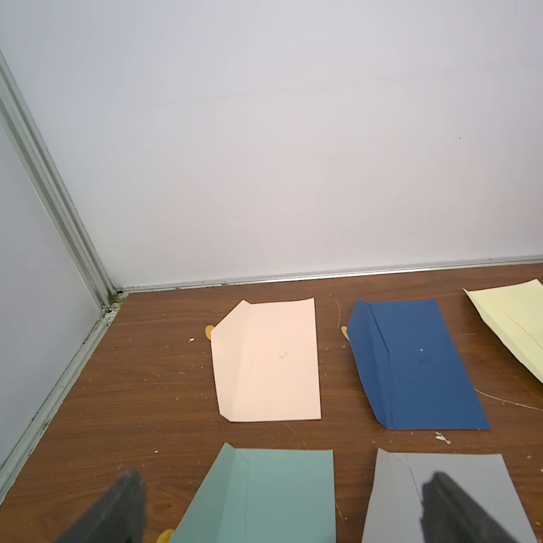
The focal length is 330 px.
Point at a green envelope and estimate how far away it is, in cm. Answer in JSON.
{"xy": [262, 509], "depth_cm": 32.6}
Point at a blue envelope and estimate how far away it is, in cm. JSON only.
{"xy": [416, 382], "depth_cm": 42.0}
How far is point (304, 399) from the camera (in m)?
0.423
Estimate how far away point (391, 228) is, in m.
0.589
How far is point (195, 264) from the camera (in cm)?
66.1
